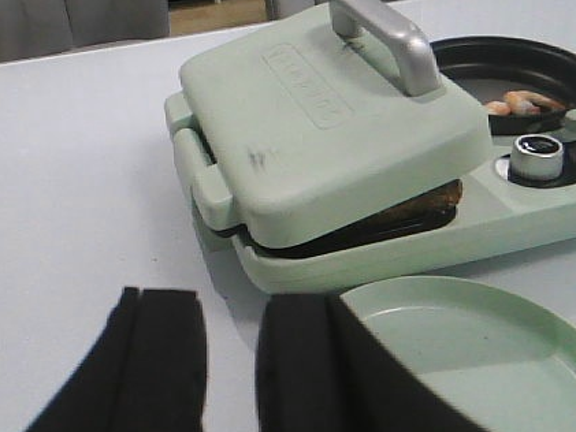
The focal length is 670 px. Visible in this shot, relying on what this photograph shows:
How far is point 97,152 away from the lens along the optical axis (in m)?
0.656

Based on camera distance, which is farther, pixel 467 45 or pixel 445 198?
pixel 467 45

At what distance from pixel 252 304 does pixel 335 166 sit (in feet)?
0.406

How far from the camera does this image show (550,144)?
0.477 metres

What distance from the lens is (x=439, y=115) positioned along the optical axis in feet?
1.367

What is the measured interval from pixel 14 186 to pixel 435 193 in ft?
1.273

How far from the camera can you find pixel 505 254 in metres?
0.506

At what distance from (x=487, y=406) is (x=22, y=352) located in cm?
29.1

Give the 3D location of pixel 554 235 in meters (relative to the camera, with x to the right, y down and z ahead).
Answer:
(0.180, 0.013, 0.476)

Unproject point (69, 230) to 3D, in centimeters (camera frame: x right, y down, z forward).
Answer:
(-18.3, 1.2, 55.1)

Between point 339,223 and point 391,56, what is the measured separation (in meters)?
0.146

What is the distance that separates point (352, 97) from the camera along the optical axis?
45.7 cm

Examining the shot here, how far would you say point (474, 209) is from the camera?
0.456m

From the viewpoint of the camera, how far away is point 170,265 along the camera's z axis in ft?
1.670

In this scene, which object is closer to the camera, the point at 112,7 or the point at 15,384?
the point at 15,384

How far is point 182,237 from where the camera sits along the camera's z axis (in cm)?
53.7

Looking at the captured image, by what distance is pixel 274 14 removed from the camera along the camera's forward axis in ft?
4.304

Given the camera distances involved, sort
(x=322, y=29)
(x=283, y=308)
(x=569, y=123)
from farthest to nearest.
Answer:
(x=322, y=29) > (x=569, y=123) > (x=283, y=308)

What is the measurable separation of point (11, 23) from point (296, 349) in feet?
5.326

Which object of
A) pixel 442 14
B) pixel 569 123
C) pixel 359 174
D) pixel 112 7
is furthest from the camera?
pixel 112 7

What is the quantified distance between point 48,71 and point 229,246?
0.461 meters

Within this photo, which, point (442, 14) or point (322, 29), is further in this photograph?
point (442, 14)

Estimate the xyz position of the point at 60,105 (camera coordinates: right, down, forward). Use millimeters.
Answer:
(-259, -125, 746)
